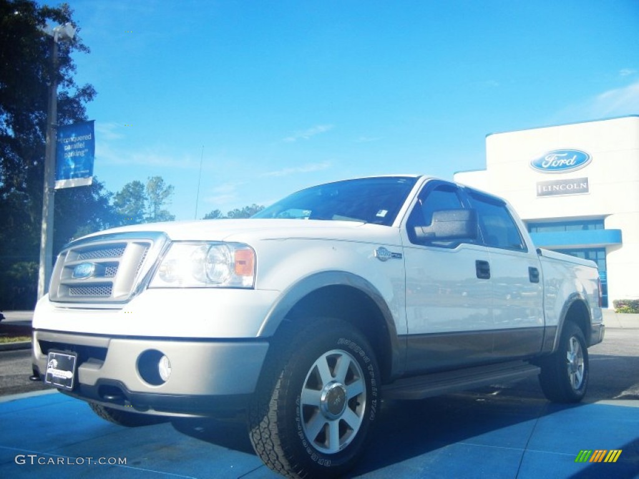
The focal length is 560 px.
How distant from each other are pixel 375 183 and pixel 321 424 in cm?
212

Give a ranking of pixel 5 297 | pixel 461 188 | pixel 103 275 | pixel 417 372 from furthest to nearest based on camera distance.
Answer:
pixel 5 297 > pixel 461 188 > pixel 417 372 > pixel 103 275

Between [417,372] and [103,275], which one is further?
[417,372]

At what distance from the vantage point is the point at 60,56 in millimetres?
14703

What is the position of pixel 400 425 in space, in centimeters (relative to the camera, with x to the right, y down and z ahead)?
(65, 148, 446)

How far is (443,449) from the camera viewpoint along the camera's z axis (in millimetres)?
3676

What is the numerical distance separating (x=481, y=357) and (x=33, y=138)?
14.7 m

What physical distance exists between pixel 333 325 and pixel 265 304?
0.50 meters

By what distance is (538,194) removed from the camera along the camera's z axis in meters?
34.8

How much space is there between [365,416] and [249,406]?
0.75 metres

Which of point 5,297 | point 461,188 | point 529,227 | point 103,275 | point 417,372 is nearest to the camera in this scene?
point 103,275

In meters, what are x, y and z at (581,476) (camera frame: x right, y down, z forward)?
(1.47, 1.33, 3.16)

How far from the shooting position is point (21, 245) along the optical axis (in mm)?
33844

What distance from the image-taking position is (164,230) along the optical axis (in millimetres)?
3016

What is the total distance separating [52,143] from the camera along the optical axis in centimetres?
1324

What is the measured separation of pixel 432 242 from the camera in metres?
3.98

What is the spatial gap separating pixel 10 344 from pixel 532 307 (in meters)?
9.49

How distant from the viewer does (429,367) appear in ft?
12.5

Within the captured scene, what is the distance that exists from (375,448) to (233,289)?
1696 mm

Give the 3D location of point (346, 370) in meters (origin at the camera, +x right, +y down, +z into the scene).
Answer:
(0.15, 0.74, 3.15)

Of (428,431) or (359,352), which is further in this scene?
(428,431)

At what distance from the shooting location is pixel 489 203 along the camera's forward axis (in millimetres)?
5289

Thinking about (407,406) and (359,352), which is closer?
(359,352)
